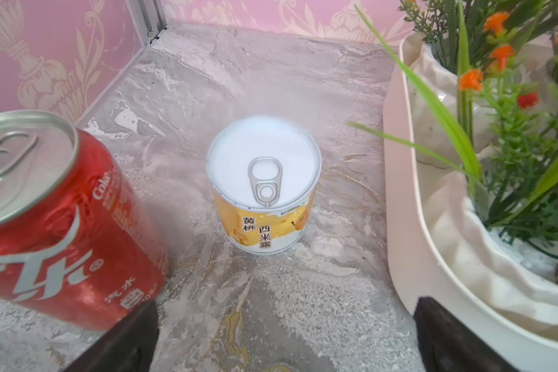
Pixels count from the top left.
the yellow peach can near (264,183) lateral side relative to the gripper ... Left
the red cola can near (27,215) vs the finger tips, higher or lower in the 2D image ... Higher
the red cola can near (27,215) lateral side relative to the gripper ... Left
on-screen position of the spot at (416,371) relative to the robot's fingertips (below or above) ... Below
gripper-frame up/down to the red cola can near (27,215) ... Up 1.3 in
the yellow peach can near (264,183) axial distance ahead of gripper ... 3.1 in
